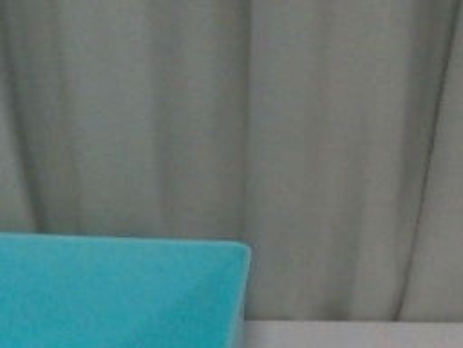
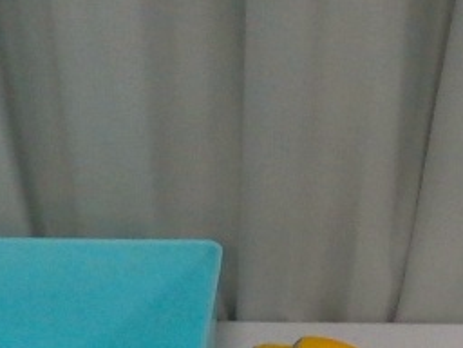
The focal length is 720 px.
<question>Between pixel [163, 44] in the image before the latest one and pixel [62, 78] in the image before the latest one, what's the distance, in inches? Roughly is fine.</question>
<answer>Looks like 3 inches.</answer>
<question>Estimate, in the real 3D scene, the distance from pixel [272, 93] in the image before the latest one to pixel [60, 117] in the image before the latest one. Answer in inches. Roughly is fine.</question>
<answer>Around 6 inches, point to point.</answer>
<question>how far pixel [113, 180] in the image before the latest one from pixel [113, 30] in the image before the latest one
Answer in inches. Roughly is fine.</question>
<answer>4 inches or so.</answer>
